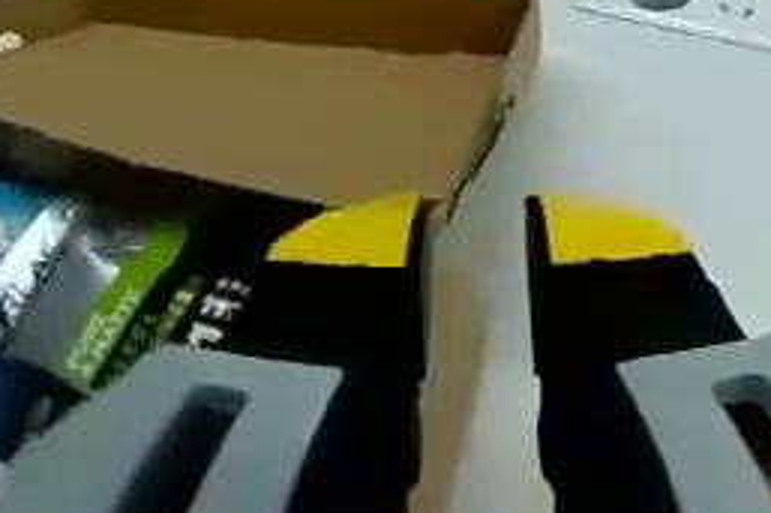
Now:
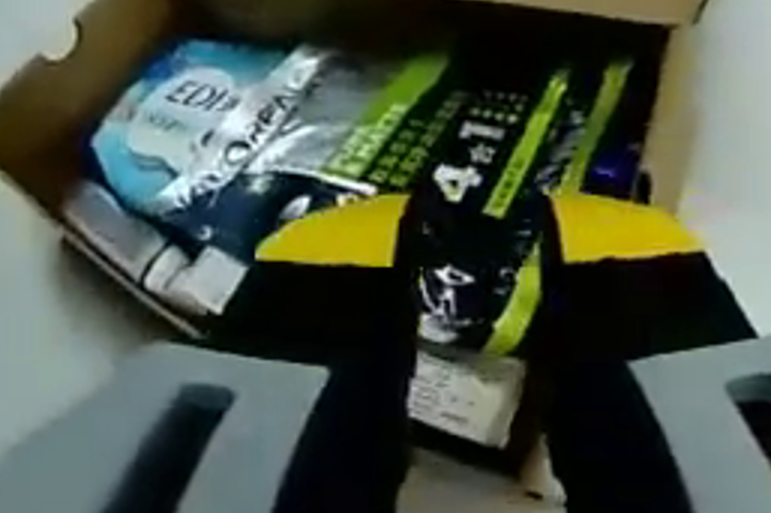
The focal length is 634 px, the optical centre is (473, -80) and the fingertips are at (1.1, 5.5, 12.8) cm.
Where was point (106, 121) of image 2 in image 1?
out of view
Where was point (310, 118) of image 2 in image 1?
[57, 293]
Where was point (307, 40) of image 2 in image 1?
[64, 188]
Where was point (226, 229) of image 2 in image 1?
out of view
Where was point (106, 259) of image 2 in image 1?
out of view
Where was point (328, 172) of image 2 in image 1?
[65, 367]
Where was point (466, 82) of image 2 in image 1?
[203, 264]
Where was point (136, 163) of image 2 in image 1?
out of view
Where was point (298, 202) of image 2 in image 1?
[41, 402]
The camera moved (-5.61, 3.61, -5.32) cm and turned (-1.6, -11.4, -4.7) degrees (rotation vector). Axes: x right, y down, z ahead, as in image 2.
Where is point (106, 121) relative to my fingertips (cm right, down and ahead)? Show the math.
Match in image 1: out of view, so can't triangulate
Depth ≈ 27.7 cm
Right of the camera ≈ -19.0 cm
Down from the camera ≈ 10.4 cm
From the fingertips = (right, down, depth) − fingertips = (-19.0, 10.4, 27.7) − (1.1, 5.5, 12.8) = (-20.1, 4.9, 14.9) cm
Between the fingers? no
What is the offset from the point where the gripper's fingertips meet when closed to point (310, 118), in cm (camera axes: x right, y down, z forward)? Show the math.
Match in image 1: (57, 293)
Lens distortion: too large to triangulate
Depth ≈ 23.9 cm
Right of the camera ≈ -6.5 cm
Down from the camera ≈ 7.9 cm
From the fingertips = (right, down, depth) − fingertips = (-6.5, 7.9, 23.9) − (1.1, 5.5, 12.8) = (-7.6, 2.4, 11.1) cm
Between the fingers? no
